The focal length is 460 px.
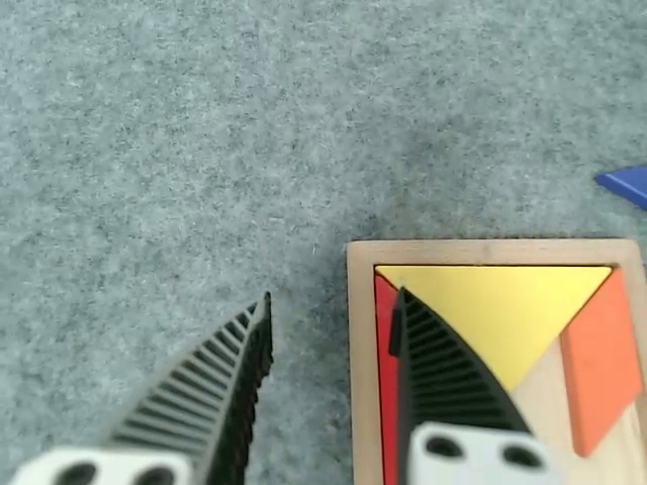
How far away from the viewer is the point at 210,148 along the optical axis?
7.47 inches

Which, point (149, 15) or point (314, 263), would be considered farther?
point (149, 15)

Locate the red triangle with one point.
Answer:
(384, 329)

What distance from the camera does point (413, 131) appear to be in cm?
19.0

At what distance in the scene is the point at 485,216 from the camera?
7.06 inches

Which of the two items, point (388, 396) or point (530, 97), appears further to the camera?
point (530, 97)

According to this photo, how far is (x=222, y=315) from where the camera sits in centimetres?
17.0

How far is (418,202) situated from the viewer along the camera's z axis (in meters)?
0.182

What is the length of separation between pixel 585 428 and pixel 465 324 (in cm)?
5.3

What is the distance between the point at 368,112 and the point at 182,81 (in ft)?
0.268

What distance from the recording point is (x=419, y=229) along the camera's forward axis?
179 millimetres

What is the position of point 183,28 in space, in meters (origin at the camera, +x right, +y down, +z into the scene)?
(-0.062, -0.098, 0.206)

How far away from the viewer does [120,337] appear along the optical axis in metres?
0.169

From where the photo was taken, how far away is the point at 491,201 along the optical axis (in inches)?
7.13

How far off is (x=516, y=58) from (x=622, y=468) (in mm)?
164

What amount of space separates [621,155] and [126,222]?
0.200 meters

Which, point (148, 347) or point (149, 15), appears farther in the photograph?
point (149, 15)

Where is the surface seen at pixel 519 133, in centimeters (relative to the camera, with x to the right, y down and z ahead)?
(8.1, -4.6, 18.9)
